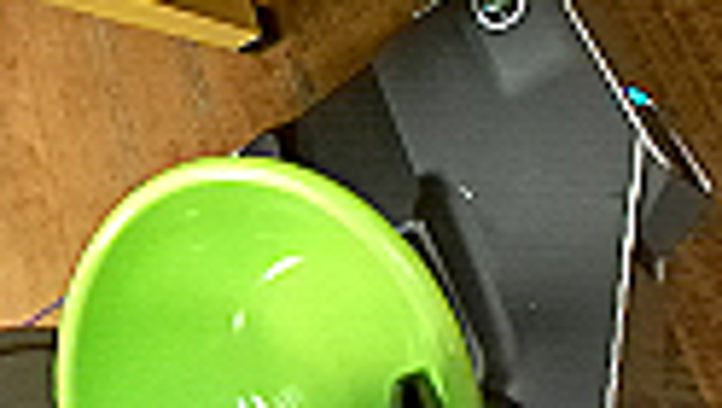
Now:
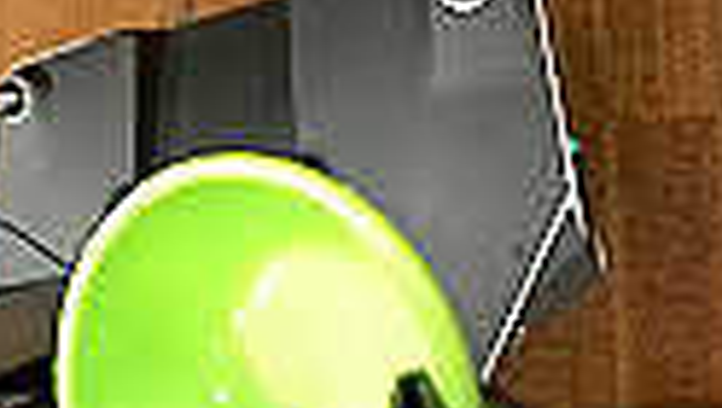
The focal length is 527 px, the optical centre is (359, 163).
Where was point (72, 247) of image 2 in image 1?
out of view
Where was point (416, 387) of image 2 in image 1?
on the gripper
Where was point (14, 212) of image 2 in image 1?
out of view
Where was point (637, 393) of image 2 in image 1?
out of view
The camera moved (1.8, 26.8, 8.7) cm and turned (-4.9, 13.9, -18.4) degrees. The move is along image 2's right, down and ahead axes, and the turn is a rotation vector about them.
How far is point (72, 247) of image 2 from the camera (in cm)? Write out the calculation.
In image 1: out of view, so can't triangulate
Estimated depth ≈ 56.3 cm
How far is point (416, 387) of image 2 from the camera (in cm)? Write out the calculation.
In image 1: it moves with the camera, so can't triangulate
Estimated depth ≈ 13.1 cm
